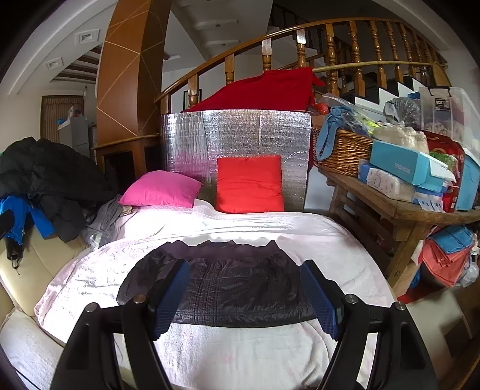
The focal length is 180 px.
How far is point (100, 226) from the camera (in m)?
0.67
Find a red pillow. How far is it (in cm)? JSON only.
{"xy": [249, 184], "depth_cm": 110.7}
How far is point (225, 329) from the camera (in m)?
0.38
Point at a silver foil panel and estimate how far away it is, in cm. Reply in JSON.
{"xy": [240, 135], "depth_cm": 114.4}
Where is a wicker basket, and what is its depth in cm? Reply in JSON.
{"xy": [345, 150], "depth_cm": 75.0}
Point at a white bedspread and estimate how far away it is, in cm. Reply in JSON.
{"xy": [225, 354], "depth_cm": 32.4}
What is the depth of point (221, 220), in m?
0.91
